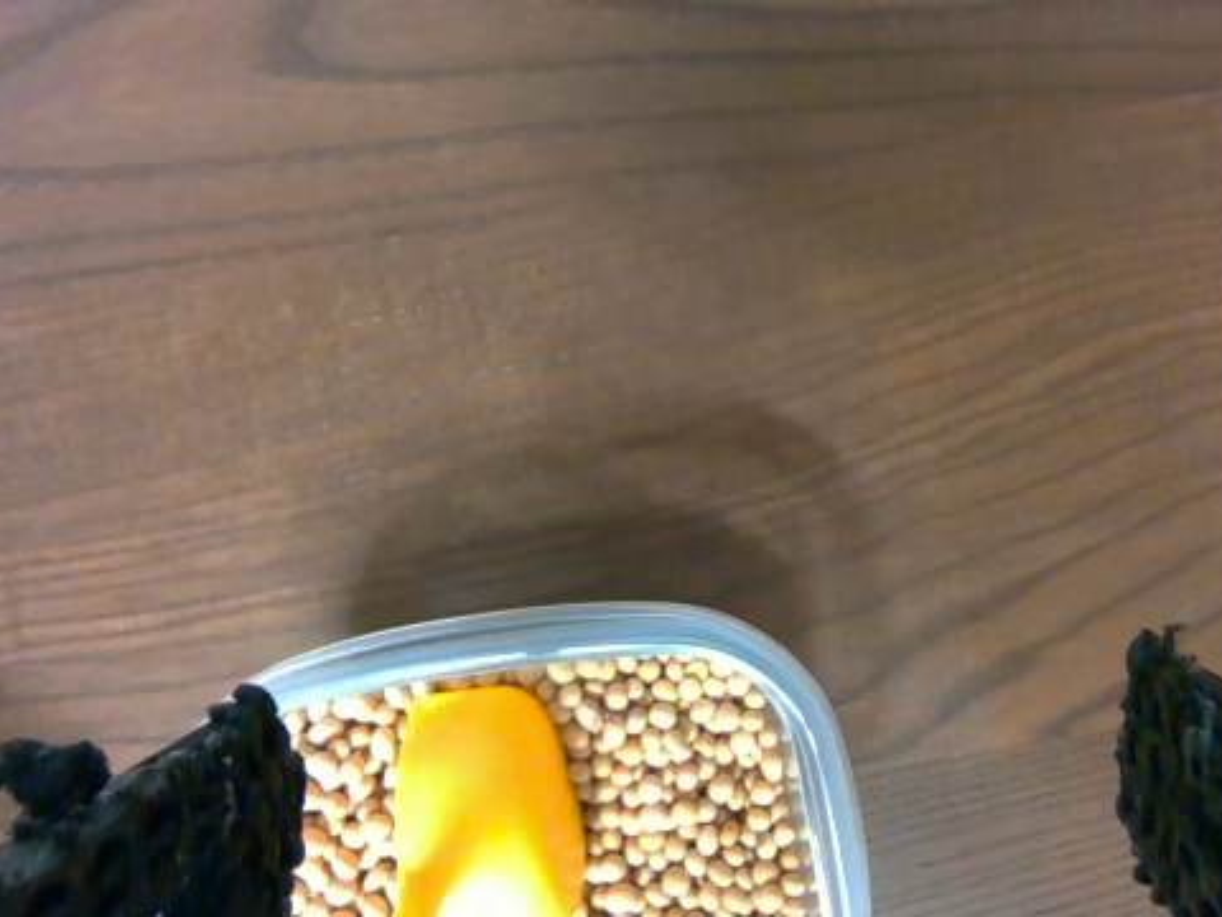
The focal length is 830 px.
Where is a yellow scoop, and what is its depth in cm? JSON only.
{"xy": [490, 816], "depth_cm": 17.9}
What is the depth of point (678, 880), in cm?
20.9
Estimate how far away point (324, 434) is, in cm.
25.9
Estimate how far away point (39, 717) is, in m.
0.259
